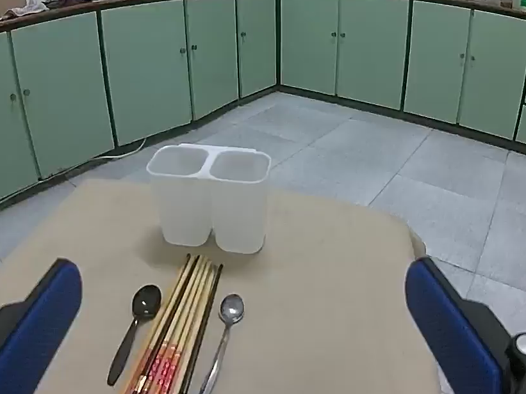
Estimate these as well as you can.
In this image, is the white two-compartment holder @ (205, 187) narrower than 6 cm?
no

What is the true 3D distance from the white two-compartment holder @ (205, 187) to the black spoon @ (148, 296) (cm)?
15 cm

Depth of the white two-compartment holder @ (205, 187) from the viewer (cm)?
47 cm

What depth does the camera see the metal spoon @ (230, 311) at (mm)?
420 mm

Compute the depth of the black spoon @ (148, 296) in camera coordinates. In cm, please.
43 cm

